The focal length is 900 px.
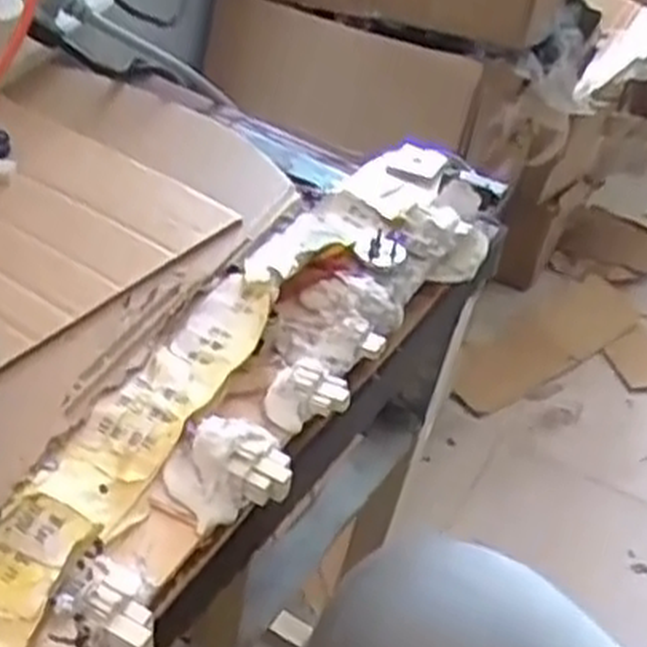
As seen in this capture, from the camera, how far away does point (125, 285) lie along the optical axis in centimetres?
42.9

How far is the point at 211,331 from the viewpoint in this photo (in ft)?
1.36

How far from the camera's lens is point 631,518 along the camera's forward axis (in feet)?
4.75

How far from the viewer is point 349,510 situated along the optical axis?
0.61 metres

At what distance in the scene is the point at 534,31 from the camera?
4.093ft

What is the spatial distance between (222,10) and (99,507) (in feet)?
3.62

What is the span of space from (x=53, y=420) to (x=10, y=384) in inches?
1.15

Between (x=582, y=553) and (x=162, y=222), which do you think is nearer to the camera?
(x=162, y=222)

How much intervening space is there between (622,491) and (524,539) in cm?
22.7

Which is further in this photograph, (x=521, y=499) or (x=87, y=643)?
(x=521, y=499)

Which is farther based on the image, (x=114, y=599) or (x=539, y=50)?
(x=539, y=50)

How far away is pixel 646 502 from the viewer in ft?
4.87

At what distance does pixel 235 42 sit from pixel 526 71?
0.45m

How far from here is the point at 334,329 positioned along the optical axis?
424mm

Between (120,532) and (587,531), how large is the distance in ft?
4.00

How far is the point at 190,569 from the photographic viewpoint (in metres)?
0.35

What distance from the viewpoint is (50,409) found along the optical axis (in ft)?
1.19

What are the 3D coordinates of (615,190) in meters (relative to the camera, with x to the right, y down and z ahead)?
(0.656, -0.295, 2.098)

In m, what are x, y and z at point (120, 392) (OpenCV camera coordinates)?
(-0.087, 0.029, 0.380)

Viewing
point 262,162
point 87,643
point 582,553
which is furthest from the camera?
point 582,553

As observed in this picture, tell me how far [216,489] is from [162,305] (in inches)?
4.43

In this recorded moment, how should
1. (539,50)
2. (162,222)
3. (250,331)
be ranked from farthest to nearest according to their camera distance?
(539,50), (162,222), (250,331)

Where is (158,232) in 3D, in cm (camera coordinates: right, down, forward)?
(-8.6, -4.8, 47.2)
